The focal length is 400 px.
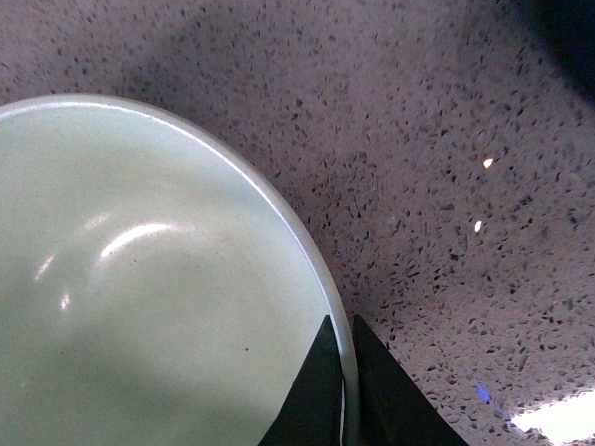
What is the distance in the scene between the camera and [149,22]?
146 mm

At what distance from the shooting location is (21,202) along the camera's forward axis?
122 mm

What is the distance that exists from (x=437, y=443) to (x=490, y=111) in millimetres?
102

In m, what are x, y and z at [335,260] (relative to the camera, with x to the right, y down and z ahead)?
(0.013, 0.012, 0.132)

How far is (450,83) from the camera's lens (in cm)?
12.7

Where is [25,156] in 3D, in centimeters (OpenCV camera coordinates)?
(-7.4, -1.8, 10.8)

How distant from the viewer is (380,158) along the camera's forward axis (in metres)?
0.130

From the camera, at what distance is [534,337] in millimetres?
121

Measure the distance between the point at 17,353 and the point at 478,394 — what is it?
15.3cm

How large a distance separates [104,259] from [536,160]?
0.146m

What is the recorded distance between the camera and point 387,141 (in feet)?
0.426

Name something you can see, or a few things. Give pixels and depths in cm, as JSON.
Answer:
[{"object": "green bowl", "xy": [127, 310], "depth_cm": 13.9}]

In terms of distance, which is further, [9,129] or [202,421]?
[202,421]

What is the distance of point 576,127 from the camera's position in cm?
12.0

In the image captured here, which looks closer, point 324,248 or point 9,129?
point 9,129

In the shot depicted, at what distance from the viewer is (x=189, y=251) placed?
135mm

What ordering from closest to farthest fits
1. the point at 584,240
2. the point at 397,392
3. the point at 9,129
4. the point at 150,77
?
the point at 397,392 < the point at 9,129 < the point at 584,240 < the point at 150,77

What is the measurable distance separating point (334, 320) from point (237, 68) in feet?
0.323
